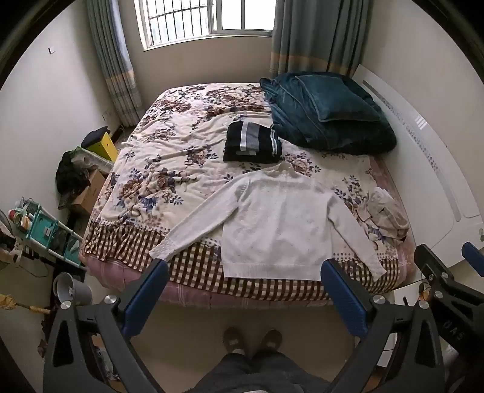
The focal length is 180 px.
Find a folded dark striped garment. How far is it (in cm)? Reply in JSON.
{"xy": [253, 147], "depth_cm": 95.5}
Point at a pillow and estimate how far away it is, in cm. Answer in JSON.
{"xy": [327, 115], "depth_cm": 88.7}
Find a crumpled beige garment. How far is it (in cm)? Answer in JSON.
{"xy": [386, 216], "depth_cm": 78.8}
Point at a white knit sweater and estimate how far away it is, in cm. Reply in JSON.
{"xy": [272, 224], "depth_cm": 81.5}
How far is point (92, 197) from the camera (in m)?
1.07
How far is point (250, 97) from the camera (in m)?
1.32
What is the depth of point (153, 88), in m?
1.60
